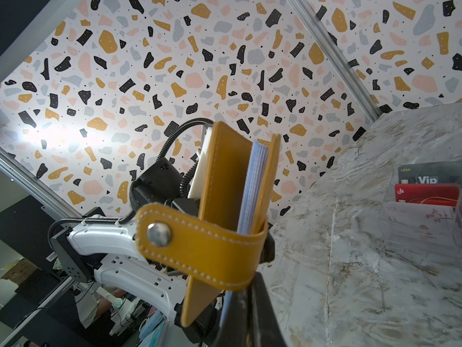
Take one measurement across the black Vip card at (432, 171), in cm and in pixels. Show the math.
Actual size ≈ 3.1 cm
Endpoints: (432, 162), (432, 183)
Size in pixels = 183 - 162 = 21 px
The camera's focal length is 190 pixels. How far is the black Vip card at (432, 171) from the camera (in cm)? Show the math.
Distance from the camera = focal length * actual size / size in pixels = 190 * 3.1 / 21 = 28.0 cm
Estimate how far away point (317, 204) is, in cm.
58.8
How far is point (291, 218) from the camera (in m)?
0.64
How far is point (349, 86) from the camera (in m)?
0.71
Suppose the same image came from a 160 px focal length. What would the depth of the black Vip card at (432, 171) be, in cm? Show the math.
Distance from the camera = focal length * actual size / size in pixels = 160 * 3.1 / 21 = 23.6 cm
